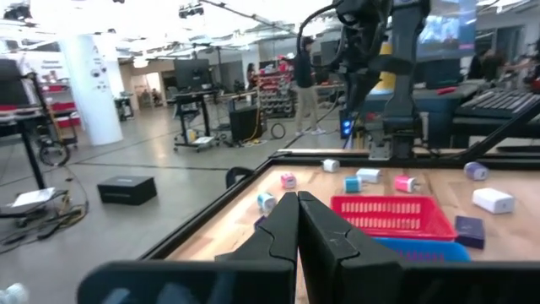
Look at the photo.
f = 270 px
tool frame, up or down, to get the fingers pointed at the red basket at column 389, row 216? down
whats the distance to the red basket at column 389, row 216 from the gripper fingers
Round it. 38 centimeters
